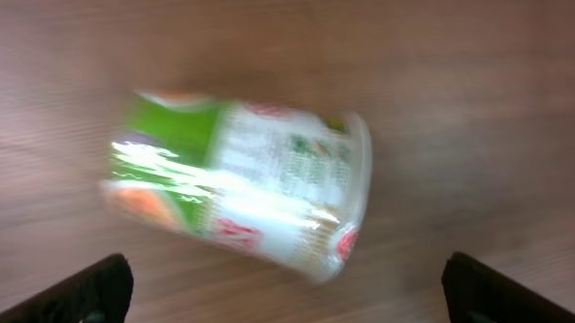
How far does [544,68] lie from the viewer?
26.8 cm

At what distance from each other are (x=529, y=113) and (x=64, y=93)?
1.148 feet

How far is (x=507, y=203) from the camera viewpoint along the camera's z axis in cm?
26.6

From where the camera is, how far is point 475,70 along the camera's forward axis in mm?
251

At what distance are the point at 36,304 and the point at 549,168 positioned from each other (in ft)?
1.163

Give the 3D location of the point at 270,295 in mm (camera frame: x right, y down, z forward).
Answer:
(-12, 93, 220)

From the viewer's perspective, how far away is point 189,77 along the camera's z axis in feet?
0.655

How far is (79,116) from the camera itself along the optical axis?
186 mm

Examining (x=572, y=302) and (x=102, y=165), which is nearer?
(x=102, y=165)

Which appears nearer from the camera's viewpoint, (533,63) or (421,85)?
(421,85)

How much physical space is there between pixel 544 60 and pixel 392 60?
150 millimetres

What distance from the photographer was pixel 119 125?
0.191 meters

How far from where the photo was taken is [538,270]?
278 millimetres

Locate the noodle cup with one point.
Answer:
[240, 193]

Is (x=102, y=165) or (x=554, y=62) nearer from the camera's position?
(x=102, y=165)

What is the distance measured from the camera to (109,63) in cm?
18.9

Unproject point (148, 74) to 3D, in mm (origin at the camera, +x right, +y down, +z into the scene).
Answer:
(-86, -54, 194)

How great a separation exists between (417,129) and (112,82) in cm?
21.3
